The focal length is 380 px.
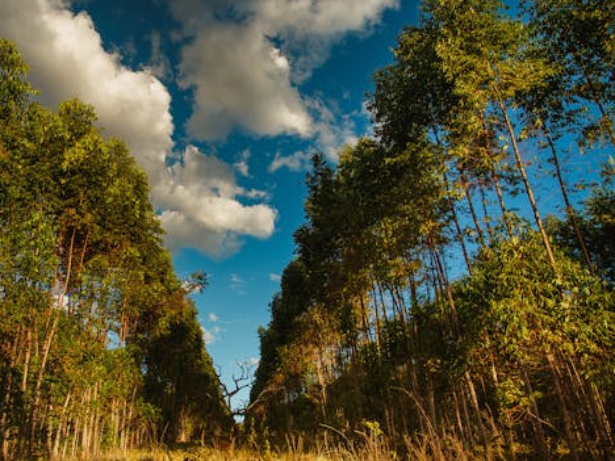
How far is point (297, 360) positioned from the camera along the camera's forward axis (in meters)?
25.5

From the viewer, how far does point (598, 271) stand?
846 inches

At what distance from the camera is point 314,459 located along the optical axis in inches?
393

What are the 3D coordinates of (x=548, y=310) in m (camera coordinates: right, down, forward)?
(4.77, 1.68, 8.88)

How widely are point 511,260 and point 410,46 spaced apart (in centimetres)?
864

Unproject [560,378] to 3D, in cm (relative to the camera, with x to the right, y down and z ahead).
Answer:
(548, 338, 973)

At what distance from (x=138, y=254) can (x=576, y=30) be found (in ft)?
58.6

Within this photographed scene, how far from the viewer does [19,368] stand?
12.2 meters

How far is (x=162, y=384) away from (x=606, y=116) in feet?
101

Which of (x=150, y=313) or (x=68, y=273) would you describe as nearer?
(x=68, y=273)

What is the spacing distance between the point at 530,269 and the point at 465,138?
4543mm

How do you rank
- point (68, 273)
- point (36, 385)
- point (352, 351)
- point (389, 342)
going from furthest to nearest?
point (352, 351)
point (389, 342)
point (68, 273)
point (36, 385)

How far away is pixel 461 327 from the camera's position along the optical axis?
13.5 metres

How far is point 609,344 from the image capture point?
29.1ft

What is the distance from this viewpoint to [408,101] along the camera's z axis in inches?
568

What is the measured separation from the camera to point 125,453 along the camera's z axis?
17.3 metres

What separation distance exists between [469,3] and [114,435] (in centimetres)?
2472

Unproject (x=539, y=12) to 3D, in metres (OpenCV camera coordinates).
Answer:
(6.71, -6.53, 13.26)

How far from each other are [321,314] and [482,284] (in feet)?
47.5

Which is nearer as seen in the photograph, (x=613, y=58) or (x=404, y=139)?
(x=613, y=58)

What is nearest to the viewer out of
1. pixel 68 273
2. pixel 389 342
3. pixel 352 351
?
pixel 68 273

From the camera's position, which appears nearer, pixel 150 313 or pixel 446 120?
pixel 446 120

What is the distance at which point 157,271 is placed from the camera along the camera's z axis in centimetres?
2105
